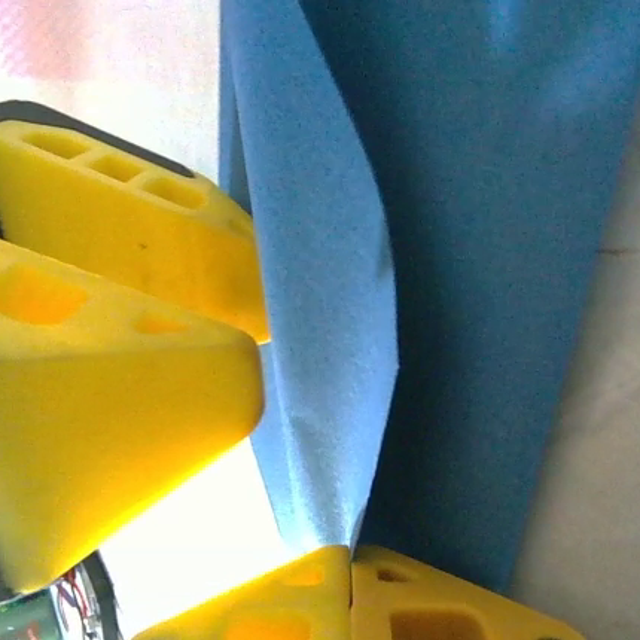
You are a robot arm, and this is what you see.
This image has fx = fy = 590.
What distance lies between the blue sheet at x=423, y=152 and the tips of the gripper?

6.5 cm

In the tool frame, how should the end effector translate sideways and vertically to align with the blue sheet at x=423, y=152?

0.9 cm right, then 6.3 cm up

